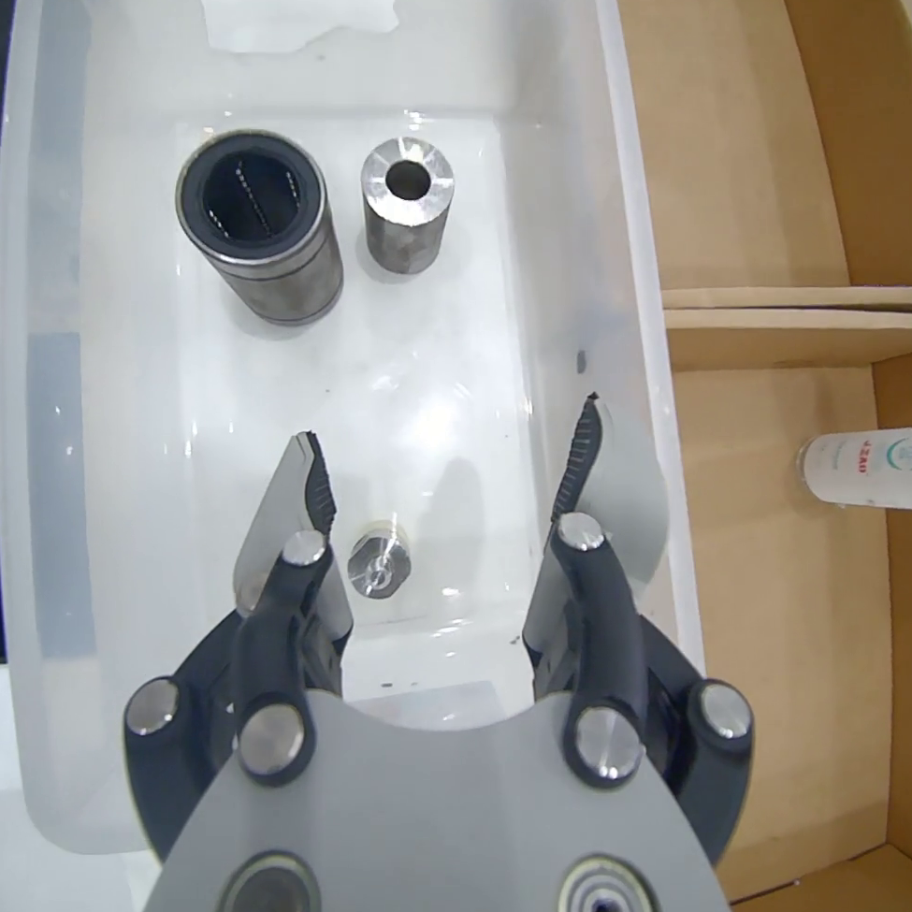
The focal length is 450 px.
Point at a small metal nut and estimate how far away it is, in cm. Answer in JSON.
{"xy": [381, 571], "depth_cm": 21.6}
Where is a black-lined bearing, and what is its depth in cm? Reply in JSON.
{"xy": [260, 224], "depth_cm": 18.5}
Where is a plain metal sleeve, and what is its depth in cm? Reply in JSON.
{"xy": [404, 205], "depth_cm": 17.9}
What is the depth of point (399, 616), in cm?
22.0
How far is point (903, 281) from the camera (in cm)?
23.3
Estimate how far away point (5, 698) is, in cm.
38.4
